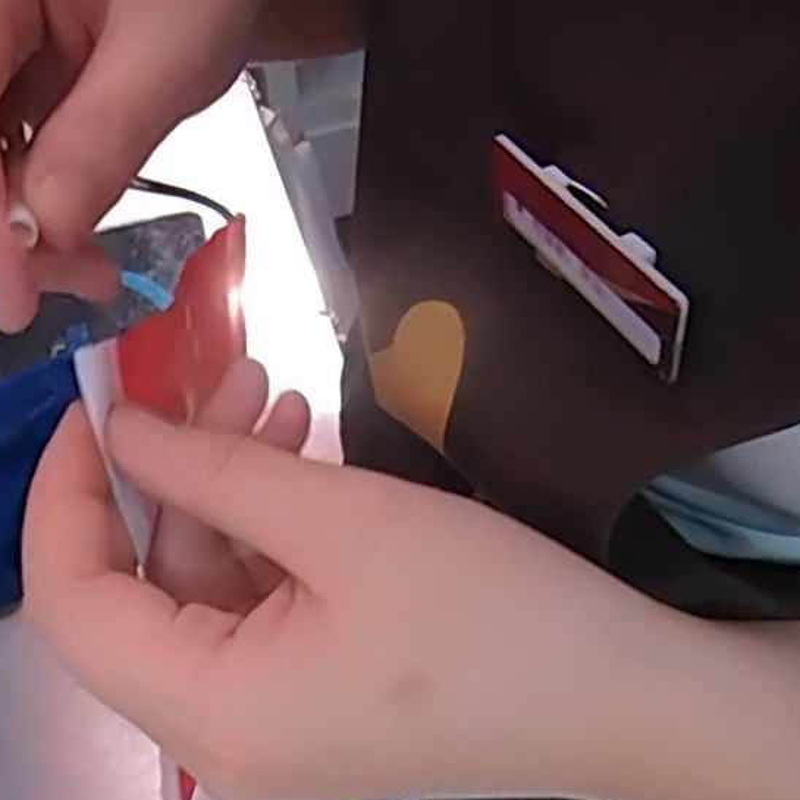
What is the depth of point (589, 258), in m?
0.21
